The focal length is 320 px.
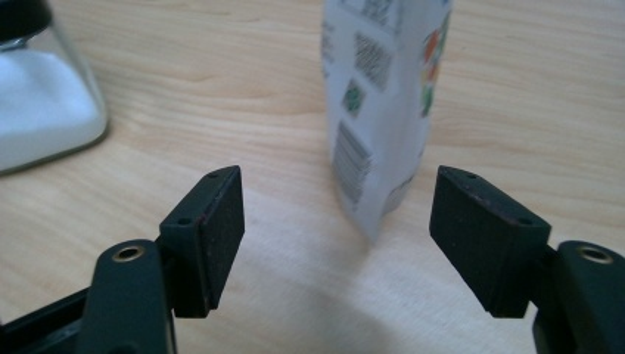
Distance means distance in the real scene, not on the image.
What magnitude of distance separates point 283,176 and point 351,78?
71 mm

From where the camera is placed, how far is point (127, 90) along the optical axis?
22.5cm

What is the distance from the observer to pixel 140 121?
204 millimetres

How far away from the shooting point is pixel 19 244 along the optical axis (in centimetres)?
14.8

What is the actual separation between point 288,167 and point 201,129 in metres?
0.064

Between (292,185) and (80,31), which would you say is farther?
(80,31)

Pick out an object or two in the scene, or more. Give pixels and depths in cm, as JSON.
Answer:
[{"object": "pouch", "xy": [383, 103], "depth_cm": 11.0}]

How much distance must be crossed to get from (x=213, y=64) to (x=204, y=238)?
211mm

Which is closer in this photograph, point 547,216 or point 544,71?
point 547,216

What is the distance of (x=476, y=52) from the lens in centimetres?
26.5

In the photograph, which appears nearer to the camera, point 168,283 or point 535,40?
point 168,283

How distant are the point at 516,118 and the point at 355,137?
0.473ft

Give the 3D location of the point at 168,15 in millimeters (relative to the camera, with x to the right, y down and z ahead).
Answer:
(-135, -153, 301)

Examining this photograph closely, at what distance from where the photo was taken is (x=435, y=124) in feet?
0.676

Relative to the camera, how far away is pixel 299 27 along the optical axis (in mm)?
289

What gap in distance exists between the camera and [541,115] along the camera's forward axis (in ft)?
0.699

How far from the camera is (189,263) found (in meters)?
0.069

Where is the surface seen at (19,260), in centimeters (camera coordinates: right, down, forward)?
(-13.1, 3.7, 14.3)
